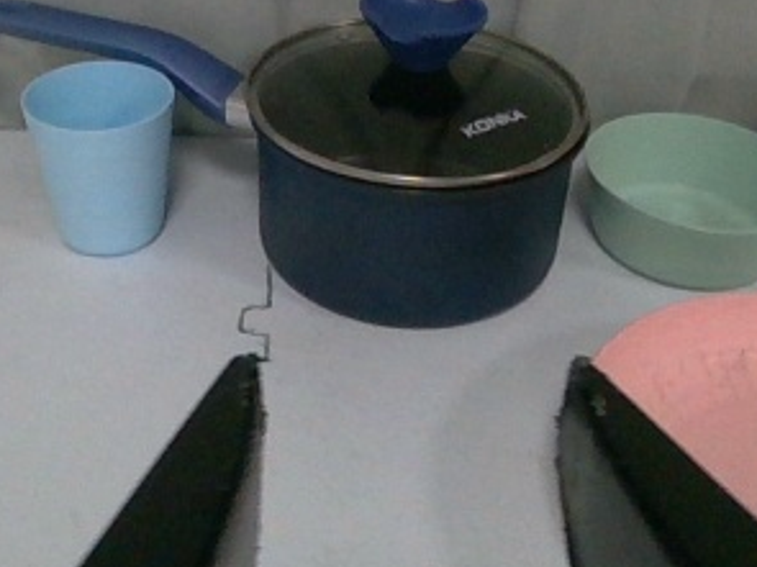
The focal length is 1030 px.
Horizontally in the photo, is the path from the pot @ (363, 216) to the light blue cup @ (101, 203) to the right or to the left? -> Left.
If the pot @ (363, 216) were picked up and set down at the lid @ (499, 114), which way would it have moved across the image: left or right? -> Right.
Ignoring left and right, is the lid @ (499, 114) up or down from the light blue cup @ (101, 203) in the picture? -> Up.
